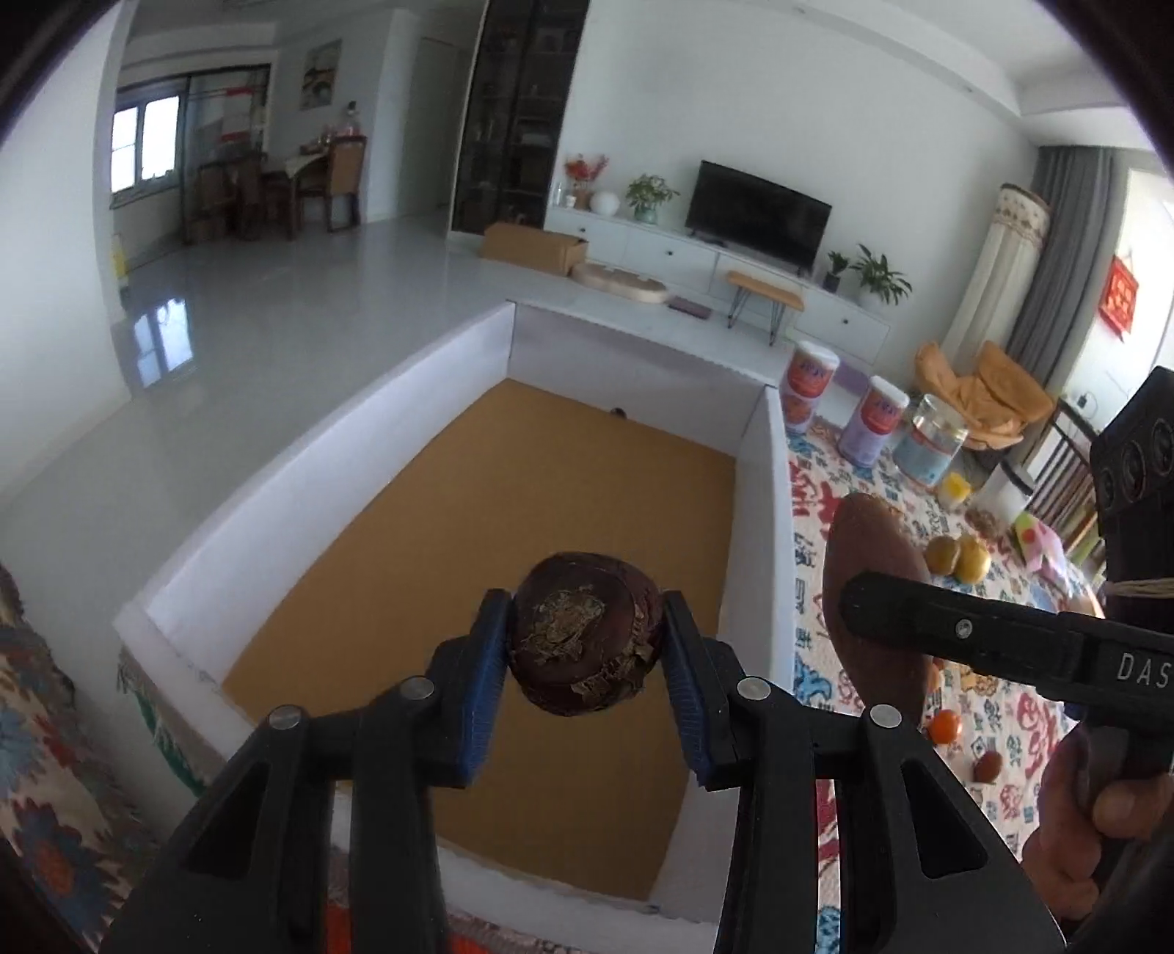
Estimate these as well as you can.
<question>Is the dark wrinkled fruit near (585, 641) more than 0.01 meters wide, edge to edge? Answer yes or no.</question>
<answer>Yes</answer>
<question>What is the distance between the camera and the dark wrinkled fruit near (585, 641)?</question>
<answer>9.4 centimeters</answer>
